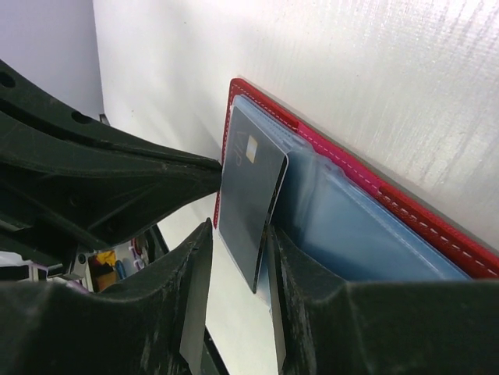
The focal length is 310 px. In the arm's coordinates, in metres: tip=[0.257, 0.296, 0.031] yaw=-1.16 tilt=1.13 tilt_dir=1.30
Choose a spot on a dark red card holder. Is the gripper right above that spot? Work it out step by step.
Dark red card holder: pixel (477, 261)
Going straight down, the gripper lands at: (251, 226)
Error right in the image ≈ 0.093 m
Error up in the image ≈ 0.020 m (measured parallel to the ground, though from here the point appears below the landing spot)
Image right, in the arm's axes = (cos(yaw), sin(yaw)) = (cos(-1.16), sin(-1.16)) = (0.399, -0.917)
Image up, in the arm's axes = (-sin(yaw), cos(yaw)) = (0.917, 0.399)
Move = error right × image right + error up × image up = 0.093 × (0.399, -0.917) + 0.020 × (0.917, 0.399) = (0.055, -0.077) m
Goal = tip + move = (0.257, 0.296) + (0.055, -0.077) = (0.312, 0.219) m
Length of the move = √(0.055² + (-0.077)²) = 0.095 m
Lined up (within 0.02 m)? 0.095 ≥ 0.02, so no
